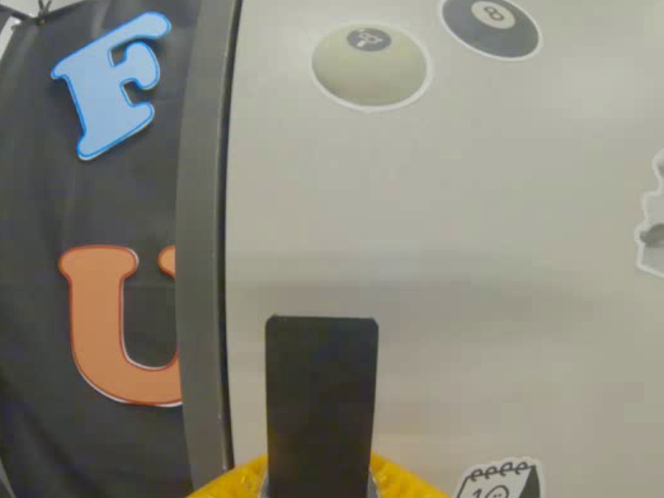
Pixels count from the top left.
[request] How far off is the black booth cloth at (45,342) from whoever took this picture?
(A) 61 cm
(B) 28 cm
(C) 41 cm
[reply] A
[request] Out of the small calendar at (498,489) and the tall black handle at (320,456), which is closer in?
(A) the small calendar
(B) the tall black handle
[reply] B
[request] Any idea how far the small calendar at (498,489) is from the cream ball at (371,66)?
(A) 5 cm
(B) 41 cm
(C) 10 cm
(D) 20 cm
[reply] D
